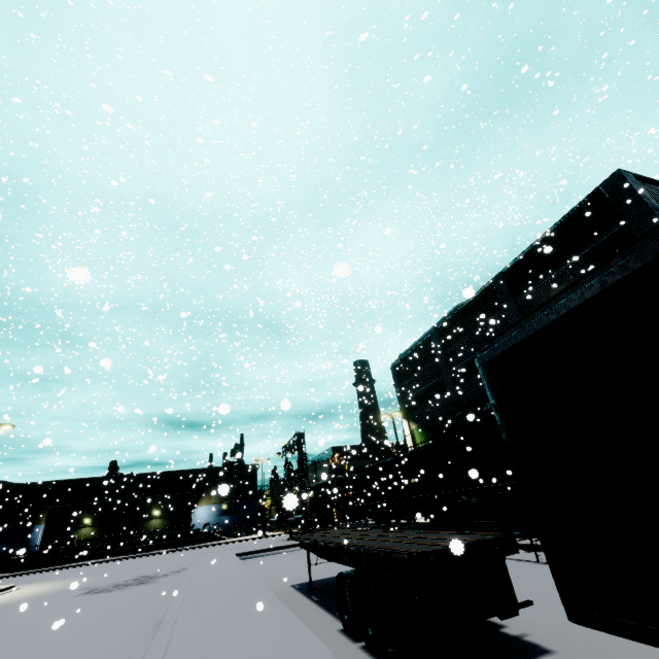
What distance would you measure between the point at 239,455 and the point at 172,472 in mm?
57286

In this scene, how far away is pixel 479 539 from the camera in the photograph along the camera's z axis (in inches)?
230

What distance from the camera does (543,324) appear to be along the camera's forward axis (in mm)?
3498

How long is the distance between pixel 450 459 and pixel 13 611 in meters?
22.9

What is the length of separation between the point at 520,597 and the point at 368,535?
381 centimetres

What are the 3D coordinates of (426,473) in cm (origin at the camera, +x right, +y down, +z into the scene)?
(642, 948, 2175)

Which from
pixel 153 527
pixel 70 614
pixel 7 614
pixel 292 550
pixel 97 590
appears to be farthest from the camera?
pixel 153 527

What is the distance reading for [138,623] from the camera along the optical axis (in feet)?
30.9

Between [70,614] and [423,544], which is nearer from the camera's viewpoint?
[423,544]

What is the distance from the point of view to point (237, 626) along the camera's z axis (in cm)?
693

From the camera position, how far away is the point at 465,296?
10.6 ft

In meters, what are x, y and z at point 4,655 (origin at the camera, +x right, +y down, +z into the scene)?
(-8.04, 8.07, 8.16)

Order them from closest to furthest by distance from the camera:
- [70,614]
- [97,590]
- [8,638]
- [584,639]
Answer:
[584,639], [8,638], [70,614], [97,590]

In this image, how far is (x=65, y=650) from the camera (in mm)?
7902

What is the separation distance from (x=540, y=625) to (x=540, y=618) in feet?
1.43

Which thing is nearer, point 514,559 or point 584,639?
point 584,639

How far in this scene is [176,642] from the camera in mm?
6488

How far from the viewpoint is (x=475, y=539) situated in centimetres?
591

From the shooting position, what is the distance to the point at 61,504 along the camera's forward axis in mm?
48625

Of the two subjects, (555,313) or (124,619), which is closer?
(555,313)

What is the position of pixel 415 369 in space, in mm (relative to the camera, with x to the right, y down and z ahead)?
(8480, 3910, 32500)

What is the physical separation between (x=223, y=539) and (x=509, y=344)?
2050 inches

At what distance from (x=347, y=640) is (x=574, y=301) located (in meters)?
7.80
